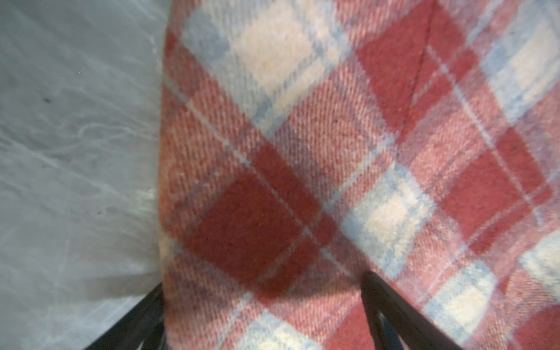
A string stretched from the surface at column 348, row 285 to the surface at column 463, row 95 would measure 9.2 cm.
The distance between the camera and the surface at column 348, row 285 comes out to 9.8 cm.
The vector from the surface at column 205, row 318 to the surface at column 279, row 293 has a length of 3.4 cm.
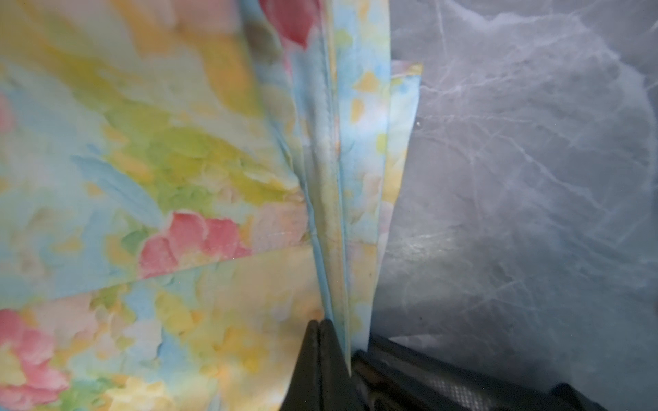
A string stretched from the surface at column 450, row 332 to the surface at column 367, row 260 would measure 5.7 cm.
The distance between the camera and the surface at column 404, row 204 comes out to 10.7 cm.
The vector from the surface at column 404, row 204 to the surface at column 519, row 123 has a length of 5.9 cm.
